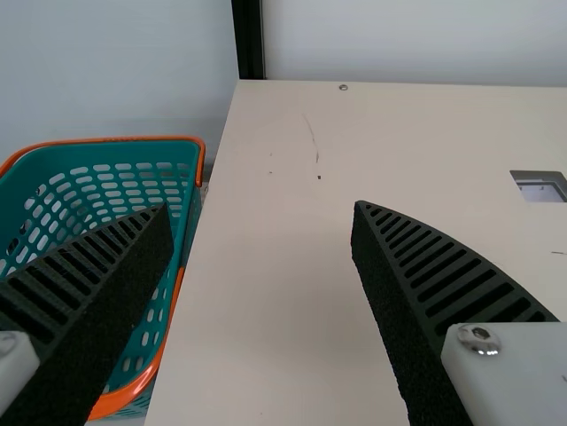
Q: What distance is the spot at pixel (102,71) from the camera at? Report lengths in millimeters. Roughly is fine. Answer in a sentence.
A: Measured from the camera, the spot at pixel (102,71) is 608 mm away.
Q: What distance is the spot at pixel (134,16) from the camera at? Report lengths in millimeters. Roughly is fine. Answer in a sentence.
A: Measured from the camera, the spot at pixel (134,16) is 538 mm away.
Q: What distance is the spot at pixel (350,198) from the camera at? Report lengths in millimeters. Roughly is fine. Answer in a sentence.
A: Measured from the camera, the spot at pixel (350,198) is 387 mm away.
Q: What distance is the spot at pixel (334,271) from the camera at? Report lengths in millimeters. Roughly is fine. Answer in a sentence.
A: Measured from the camera, the spot at pixel (334,271) is 326 mm away.
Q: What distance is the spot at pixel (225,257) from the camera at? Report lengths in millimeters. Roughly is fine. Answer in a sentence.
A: Measured from the camera, the spot at pixel (225,257) is 338 mm away.
